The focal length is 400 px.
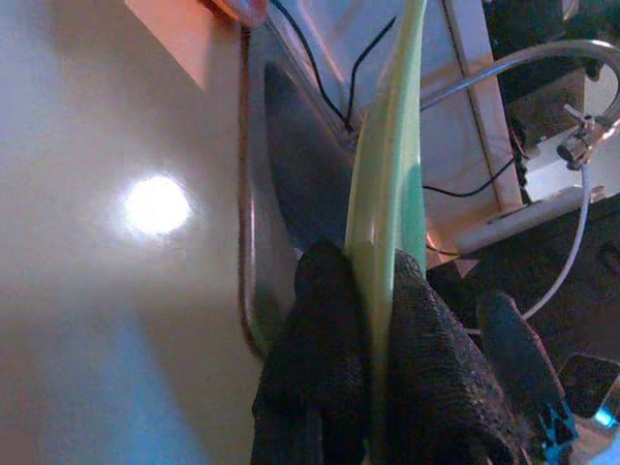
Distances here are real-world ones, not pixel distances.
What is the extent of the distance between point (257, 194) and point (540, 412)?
0.601ft

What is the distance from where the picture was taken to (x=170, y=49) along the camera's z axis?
19.4 cm

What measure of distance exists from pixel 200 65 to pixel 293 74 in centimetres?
22.2

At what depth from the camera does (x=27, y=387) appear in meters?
0.087

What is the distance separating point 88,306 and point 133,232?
0.104ft

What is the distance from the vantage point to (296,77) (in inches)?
16.89

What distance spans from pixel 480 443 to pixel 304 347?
1.10 inches

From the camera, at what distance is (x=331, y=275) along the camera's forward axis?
74mm

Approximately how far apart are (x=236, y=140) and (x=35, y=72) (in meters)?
0.108

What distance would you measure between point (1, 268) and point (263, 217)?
0.434 ft

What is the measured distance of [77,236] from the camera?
0.107 metres

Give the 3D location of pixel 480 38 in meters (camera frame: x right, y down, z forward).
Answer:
(0.223, -0.265, 0.519)

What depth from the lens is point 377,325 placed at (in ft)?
0.227

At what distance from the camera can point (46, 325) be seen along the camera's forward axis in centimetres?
9.2

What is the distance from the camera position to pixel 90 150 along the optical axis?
12.3 cm

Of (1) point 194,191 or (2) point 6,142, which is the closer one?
(2) point 6,142

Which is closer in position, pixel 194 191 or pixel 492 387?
pixel 492 387

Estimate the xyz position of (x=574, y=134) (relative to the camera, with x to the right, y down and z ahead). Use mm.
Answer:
(284, -111, 422)

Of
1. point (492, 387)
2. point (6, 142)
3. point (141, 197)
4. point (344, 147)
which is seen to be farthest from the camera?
point (344, 147)

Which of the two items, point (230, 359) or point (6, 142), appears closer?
point (6, 142)

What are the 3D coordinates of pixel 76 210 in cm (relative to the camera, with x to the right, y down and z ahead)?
(-6.7, -0.7, 11.0)

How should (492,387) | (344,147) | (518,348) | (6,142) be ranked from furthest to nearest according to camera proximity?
(344,147), (518,348), (6,142), (492,387)

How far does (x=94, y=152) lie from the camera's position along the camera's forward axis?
124 mm
